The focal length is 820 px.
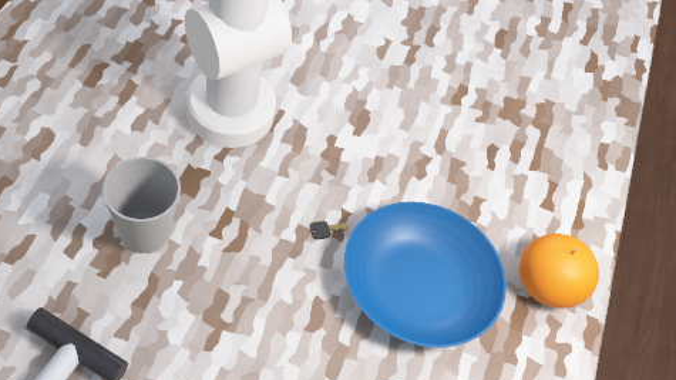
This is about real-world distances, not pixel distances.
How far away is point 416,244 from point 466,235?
2.21 inches

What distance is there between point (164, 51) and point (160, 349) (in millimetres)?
421

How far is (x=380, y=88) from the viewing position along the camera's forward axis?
3.610ft

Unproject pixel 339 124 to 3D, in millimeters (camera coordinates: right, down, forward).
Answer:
(1, -84, 1056)

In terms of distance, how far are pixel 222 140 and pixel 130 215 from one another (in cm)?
14.8

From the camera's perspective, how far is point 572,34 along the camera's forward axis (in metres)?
1.21

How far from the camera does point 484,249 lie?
37.62 inches

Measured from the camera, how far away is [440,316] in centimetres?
92.6

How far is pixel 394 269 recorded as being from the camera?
94.9 centimetres

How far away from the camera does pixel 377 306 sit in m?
0.91

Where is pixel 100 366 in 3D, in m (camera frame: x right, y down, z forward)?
(-0.237, 0.177, 0.808)

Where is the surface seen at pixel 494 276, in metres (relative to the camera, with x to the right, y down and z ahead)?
(0.168, 0.094, 0.940)

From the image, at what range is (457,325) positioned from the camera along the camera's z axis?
916 mm

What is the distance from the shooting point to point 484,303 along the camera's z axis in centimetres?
92.8

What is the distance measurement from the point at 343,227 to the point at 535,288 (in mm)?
216

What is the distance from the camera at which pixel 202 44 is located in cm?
89.1
